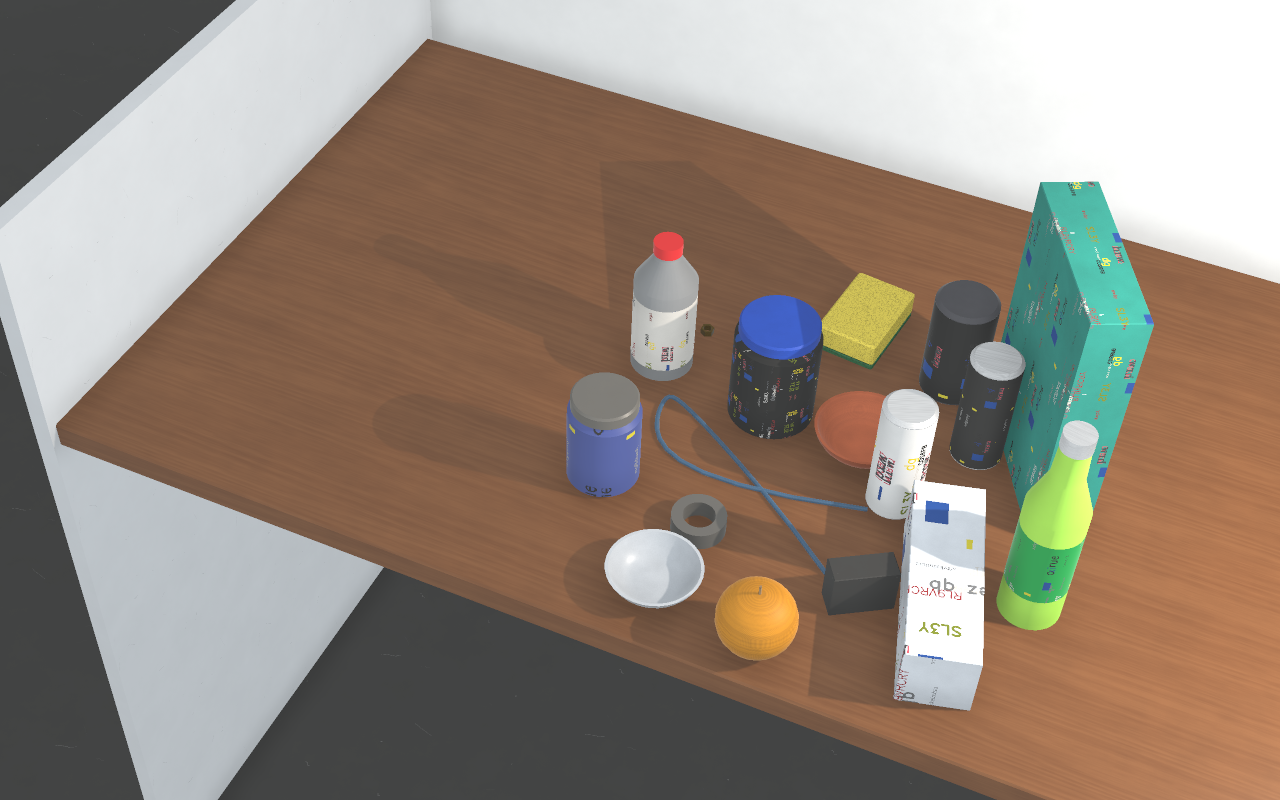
Quick one: depth of the bottle located at (x=664, y=311)? Depth: 178cm.
Do you think the point at (x=815, y=734) or the can located at (x=956, y=336) is closer to the camera? The can located at (x=956, y=336) is closest.
From this vantage point, how far off is the point at (x=553, y=635)? I'd estimate 263cm.
What distance is there between the can located at (x=956, y=336) and the bottle located at (x=664, y=311)? About 29cm, straight-line.
Are the camera and the point at (x=757, y=398) separated by more than 78cm? Return a boolean. True
